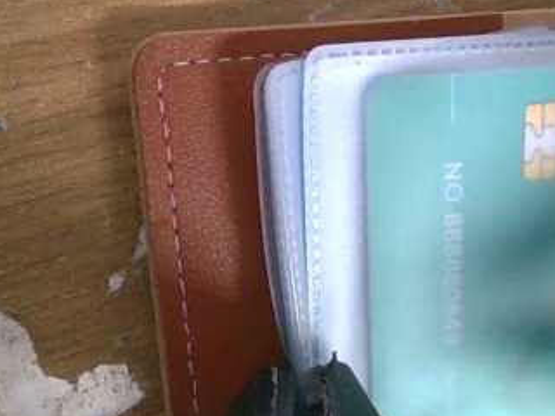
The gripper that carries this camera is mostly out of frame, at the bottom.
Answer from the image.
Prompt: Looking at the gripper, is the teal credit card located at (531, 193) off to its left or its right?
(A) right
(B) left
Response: A

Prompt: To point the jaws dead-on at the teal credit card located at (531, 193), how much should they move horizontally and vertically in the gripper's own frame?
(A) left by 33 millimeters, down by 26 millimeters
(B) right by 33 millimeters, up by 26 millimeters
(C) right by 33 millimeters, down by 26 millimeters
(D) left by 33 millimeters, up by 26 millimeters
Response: B

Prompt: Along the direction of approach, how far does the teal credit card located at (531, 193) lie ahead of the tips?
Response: 15 millimeters

